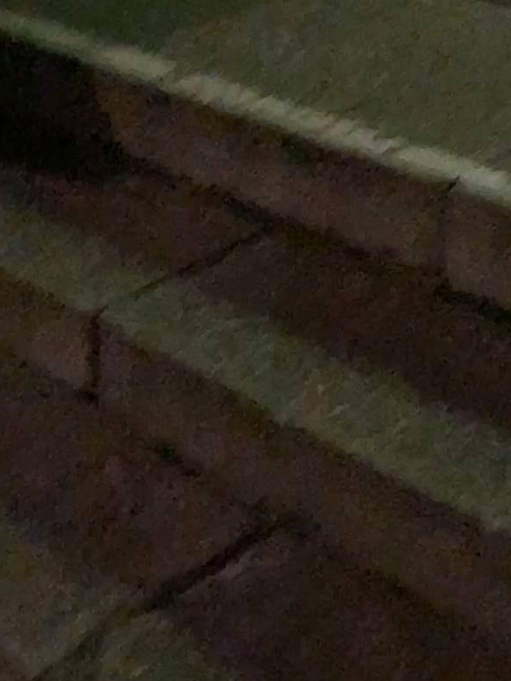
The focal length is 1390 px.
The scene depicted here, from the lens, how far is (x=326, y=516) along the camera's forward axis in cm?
150

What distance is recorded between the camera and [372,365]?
1.59 m

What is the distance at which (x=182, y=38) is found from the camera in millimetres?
2158

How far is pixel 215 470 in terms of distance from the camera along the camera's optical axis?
1.60 m

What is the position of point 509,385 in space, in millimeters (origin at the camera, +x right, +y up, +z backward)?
(276, -48, -1519)

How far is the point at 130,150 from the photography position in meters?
2.00

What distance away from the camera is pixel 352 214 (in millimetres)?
1756

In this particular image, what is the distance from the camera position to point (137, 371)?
1703 millimetres

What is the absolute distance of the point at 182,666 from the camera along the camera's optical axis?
1.40 m

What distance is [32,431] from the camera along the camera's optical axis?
170 centimetres
